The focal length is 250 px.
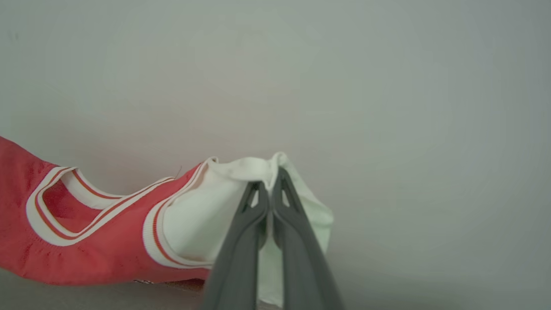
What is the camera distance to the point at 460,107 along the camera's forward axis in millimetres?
249

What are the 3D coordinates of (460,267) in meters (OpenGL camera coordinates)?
(0.281, -0.171, -0.368)

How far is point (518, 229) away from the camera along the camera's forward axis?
31.4cm

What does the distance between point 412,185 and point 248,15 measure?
0.875ft

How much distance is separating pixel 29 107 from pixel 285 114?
358 millimetres

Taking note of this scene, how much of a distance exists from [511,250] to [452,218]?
11.2cm

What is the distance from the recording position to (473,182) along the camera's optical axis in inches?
11.38

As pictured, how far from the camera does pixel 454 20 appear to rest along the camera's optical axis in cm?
21.4

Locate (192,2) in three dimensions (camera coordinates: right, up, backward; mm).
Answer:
(-79, 146, -231)

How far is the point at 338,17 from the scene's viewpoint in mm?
224

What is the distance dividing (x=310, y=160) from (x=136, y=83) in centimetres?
22.5

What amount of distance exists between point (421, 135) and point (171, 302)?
0.353 meters

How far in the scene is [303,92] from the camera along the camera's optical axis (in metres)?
0.262

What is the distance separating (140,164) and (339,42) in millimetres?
301

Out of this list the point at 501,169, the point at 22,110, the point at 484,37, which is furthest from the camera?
the point at 22,110

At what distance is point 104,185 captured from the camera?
0.379 metres

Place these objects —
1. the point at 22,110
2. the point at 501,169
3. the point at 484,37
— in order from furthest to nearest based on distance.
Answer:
1. the point at 22,110
2. the point at 501,169
3. the point at 484,37

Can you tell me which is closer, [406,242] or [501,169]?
[501,169]

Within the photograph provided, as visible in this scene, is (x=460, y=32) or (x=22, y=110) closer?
(x=460, y=32)

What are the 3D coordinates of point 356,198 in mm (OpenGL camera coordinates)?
(106, -57, -326)

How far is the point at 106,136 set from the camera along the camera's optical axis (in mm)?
327

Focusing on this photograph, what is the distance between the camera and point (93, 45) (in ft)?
0.863

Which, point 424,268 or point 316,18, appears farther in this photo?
point 424,268
